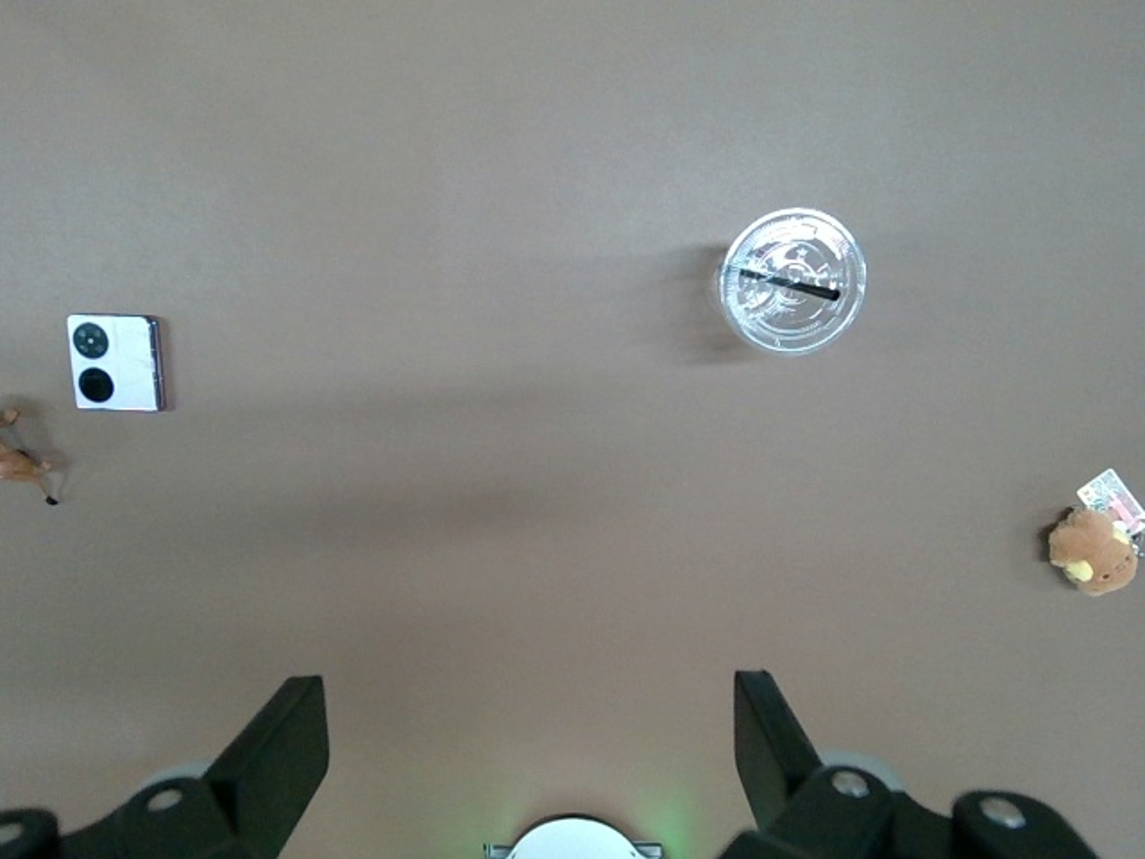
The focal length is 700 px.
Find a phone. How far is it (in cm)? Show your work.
Location: (115, 364)
Edges: (116, 315), (116, 410)
Size in the image = 410 − 315 = 95 px
Real size ≈ 8.5 cm
Depth = focal length × real size / size in the image = 700 × 8.5 / 95 = 62.6 cm
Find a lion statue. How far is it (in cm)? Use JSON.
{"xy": [22, 462], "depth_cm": 63.0}
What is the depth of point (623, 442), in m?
0.64
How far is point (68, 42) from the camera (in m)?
0.57
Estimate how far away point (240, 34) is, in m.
0.57
